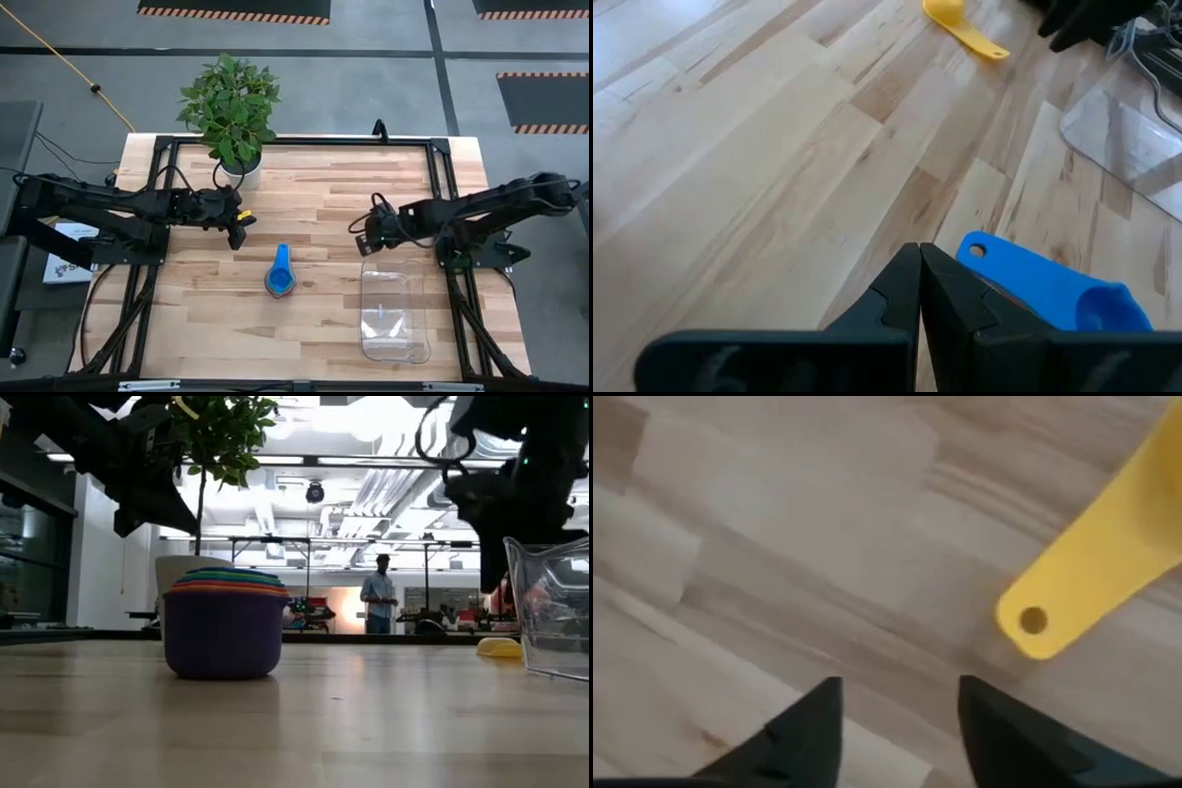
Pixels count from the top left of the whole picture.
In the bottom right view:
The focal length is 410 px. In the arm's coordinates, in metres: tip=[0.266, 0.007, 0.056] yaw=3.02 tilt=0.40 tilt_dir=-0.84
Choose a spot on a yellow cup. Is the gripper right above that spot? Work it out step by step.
Yellow cup: at (1161, 509)
Spot straight below the gripper: (940, 651)
Offset right in the image: about 0.079 m
Offset up in the image: about 0.056 m
Image right, in the arm's axes = (cos(yaw), sin(yaw)) = (cos(3.02), sin(3.02)) = (-0.993, 0.121)
Image up, in the arm's axes = (-sin(yaw), cos(yaw)) = (-0.121, -0.993)
Move = offset right * image right + offset up * image up = 0.079 * (-0.993, 0.121) + 0.056 * (-0.121, -0.993) = (-0.085, -0.046) m
New position = tip + move = (0.266, 0.007) + (-0.085, -0.046) = (0.181, -0.039) m
Length of the move = sqrt((-0.085)^2 + (-0.046)^2) = 0.097 m
Lined up (within 0.02 m)? 0.097 >= 0.02, so no
